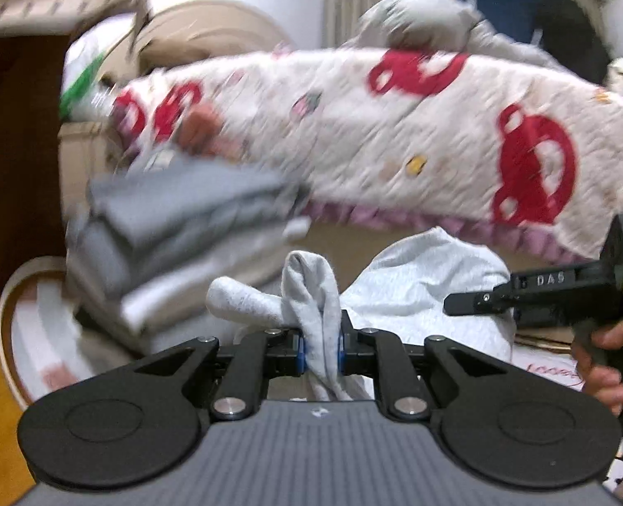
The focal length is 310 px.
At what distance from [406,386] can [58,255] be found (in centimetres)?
66.6

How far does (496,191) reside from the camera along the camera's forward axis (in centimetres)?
50.7

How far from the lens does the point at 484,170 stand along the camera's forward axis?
20.01 inches

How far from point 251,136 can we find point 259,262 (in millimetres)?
416

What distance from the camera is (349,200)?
2.044 feet

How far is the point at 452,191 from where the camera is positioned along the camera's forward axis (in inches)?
21.29

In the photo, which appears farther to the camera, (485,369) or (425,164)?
(425,164)

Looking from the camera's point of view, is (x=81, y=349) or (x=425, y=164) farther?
(x=425, y=164)

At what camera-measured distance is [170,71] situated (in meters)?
0.886

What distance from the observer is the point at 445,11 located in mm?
515

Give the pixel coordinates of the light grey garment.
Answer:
(426, 278)

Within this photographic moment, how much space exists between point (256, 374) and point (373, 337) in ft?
0.148

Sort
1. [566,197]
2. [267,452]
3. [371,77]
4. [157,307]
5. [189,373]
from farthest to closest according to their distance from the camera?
1. [371,77]
2. [566,197]
3. [157,307]
4. [189,373]
5. [267,452]

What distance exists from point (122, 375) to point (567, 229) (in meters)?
0.684

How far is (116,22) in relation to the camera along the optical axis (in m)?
0.761

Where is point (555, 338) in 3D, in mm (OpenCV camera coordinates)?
(544, 194, 509)

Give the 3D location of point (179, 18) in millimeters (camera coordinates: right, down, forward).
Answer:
(-607, -1063, 999)

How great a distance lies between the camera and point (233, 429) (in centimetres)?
5.4
